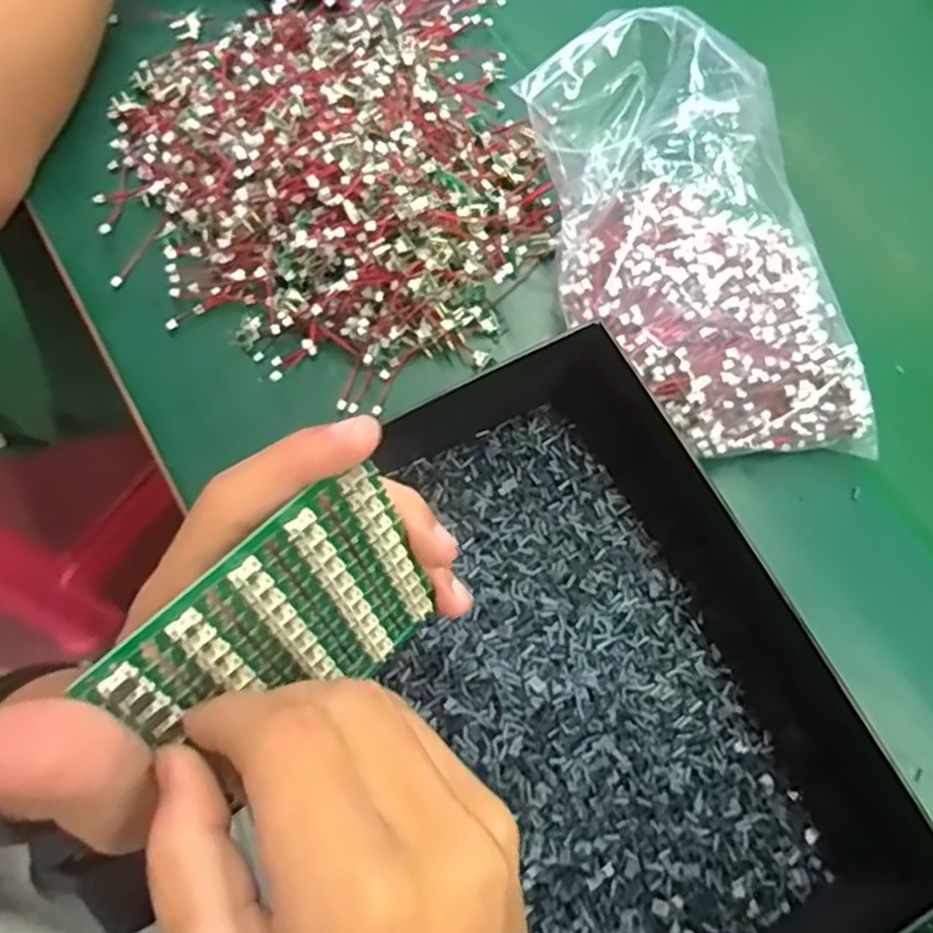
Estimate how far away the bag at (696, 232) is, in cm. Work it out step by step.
Opposite edges: (605, 16), (750, 454)
Real span ≈ 22.6 cm
Apparent span = √((750 - 605)² + (454 - 16)²) = 461 px
Focal length ≈ 760 px
Distance = focal length × real span / apparent span = 760 × 22.6 / 461 = 37.3 cm
